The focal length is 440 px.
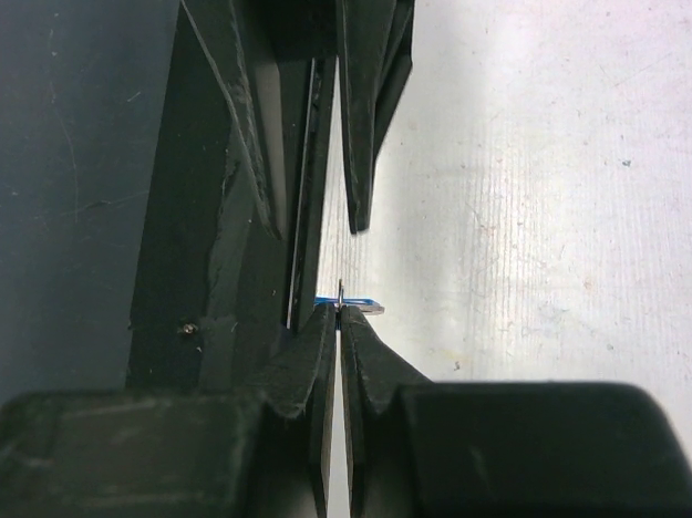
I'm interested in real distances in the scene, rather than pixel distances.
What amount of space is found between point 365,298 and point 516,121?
0.582 ft

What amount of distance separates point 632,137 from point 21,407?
37.7cm

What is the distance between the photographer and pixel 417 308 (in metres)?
0.32

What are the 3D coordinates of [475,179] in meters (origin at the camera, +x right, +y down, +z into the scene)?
(0.098, -0.060, 0.329)

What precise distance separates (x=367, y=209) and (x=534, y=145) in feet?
0.81

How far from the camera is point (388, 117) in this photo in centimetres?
15.7

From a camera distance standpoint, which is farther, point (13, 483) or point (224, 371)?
point (224, 371)

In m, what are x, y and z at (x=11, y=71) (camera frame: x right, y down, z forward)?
(-0.344, -0.193, 0.444)

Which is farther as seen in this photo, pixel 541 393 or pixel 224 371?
pixel 224 371

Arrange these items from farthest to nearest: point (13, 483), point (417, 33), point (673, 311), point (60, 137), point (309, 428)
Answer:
point (60, 137), point (417, 33), point (673, 311), point (309, 428), point (13, 483)

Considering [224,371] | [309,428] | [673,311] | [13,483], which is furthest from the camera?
[224,371]

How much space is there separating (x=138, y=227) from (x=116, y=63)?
173 mm

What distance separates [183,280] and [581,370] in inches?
12.02

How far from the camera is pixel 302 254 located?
1.136 feet

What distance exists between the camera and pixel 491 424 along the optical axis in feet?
0.10

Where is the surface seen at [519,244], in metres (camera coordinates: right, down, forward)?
(0.125, -0.011, 0.313)

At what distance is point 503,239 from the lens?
316 mm

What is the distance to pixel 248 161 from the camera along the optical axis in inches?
5.04

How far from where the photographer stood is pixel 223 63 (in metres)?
0.12

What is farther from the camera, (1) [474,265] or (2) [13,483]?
(1) [474,265]

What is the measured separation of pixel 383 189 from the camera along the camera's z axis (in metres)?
0.34

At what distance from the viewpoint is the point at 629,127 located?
0.31 m

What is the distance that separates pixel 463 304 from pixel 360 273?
0.258 ft
